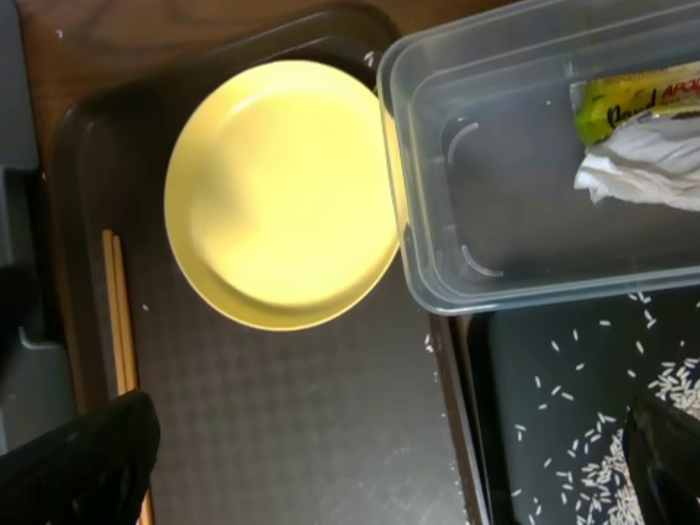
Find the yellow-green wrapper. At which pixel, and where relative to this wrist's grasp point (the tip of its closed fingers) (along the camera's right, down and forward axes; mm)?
[694,85], offset (183, -132, 150)

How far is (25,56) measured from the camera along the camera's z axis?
44.1 centimetres

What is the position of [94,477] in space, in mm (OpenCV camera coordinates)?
(-42, 36, 81)

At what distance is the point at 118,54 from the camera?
15.98 inches

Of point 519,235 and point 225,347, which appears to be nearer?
point 519,235

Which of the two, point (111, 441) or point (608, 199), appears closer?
point (111, 441)

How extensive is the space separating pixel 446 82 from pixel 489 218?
0.293 ft

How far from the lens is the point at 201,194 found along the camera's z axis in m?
0.37

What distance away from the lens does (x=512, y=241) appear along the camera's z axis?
0.29 meters

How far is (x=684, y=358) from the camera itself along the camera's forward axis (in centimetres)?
26.3

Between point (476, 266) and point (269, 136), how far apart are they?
0.586 feet

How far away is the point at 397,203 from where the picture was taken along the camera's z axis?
224 millimetres

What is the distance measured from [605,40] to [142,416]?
0.978 feet

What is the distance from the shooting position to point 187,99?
0.38 metres

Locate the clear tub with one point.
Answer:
(490,232)

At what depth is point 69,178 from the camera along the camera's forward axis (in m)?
0.42

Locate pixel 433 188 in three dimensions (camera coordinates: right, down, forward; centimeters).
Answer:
(5.4, -4.7, 29.9)

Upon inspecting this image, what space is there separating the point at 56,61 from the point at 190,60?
14.0 cm

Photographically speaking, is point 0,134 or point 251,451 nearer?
point 251,451
